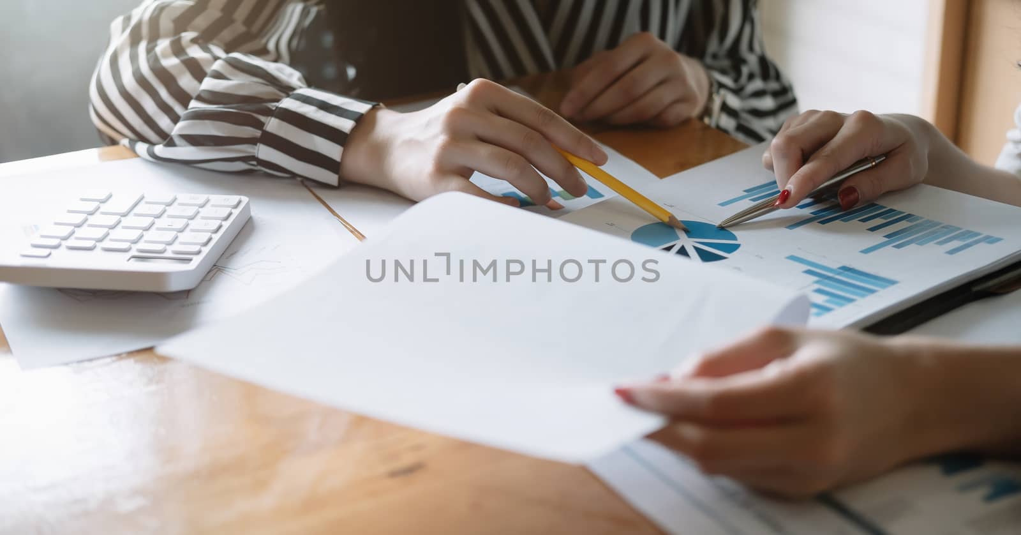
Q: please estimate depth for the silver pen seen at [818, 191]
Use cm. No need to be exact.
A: The camera is 74cm from the silver pen seen at [818, 191].
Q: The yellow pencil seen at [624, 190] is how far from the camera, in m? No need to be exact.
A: Somewhere near 0.74m.
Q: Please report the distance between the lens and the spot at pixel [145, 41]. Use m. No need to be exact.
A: About 0.93m.
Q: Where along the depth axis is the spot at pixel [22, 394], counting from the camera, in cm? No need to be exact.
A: Depth: 59cm.
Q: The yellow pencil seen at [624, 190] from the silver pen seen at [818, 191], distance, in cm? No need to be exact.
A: It comes to 12cm.
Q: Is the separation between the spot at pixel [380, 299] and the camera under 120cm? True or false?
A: True
